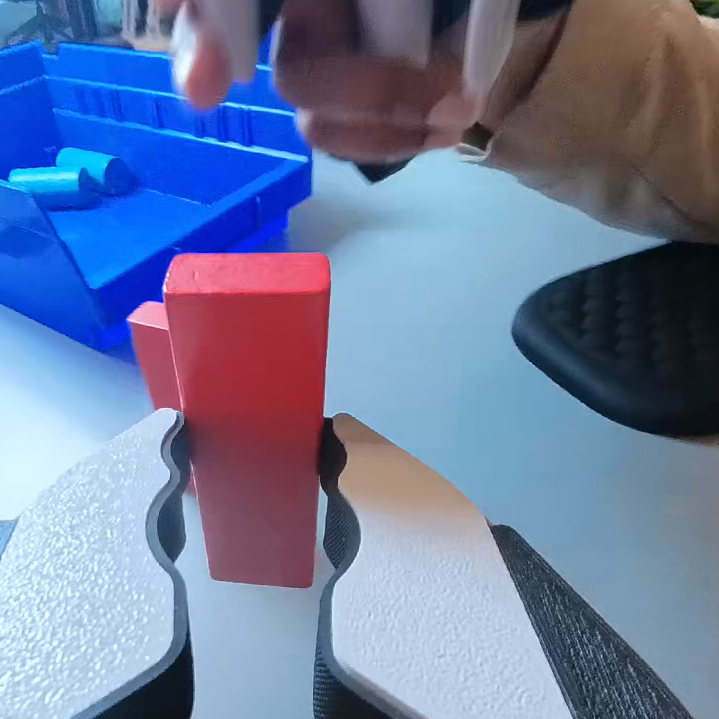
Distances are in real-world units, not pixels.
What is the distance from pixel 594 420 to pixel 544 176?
0.122 metres

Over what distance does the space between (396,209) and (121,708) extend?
47.1cm

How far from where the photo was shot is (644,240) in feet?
1.487

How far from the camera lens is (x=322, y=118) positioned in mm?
210

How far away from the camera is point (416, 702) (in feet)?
0.208

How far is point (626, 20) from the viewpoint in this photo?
287 millimetres

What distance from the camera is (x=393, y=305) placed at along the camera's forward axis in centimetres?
38.9

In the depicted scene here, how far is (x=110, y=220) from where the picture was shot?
1.587 feet

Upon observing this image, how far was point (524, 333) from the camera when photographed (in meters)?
0.348

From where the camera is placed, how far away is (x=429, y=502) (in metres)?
0.100

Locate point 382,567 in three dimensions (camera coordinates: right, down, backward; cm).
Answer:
(0.3, 3.1, -8.4)

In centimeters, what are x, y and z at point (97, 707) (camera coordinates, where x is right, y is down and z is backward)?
(-2.9, 3.9, -5.6)

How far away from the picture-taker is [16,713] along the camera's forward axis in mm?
54

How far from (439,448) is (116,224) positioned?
33.9 centimetres

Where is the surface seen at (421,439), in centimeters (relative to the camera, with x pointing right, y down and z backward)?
(2.8, 4.1, -29.4)
